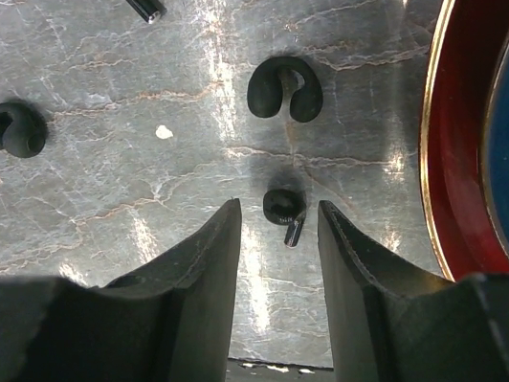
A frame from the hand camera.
* **curled earbud position in the image:** (13, 128)
* **red plate visible:** yes
